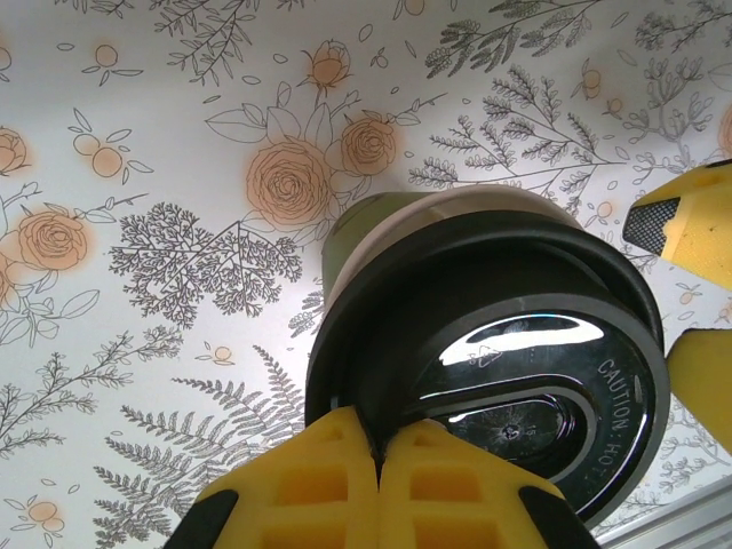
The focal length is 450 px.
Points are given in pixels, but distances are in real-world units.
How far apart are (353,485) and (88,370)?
200mm

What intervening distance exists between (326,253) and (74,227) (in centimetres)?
11.1

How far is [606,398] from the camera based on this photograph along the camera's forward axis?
0.096m

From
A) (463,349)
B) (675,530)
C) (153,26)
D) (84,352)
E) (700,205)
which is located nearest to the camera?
(463,349)

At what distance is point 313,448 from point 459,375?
0.101 ft

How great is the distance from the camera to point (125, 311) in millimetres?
209

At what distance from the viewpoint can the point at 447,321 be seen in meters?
0.080

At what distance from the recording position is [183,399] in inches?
8.96

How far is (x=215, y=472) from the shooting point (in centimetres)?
24.3

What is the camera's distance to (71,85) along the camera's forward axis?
0.180m

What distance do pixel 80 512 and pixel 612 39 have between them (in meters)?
0.368

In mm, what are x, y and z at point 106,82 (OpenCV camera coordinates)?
(-109, -80, 182)

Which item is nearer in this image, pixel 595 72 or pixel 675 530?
pixel 595 72

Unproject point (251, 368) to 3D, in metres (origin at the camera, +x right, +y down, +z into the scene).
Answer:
(-0.062, 0.048, 0.231)

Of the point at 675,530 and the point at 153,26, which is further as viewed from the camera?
the point at 675,530

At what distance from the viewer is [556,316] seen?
8.3 cm

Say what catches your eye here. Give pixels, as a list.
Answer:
- cup (366, 228)

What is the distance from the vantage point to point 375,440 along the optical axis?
0.080 m
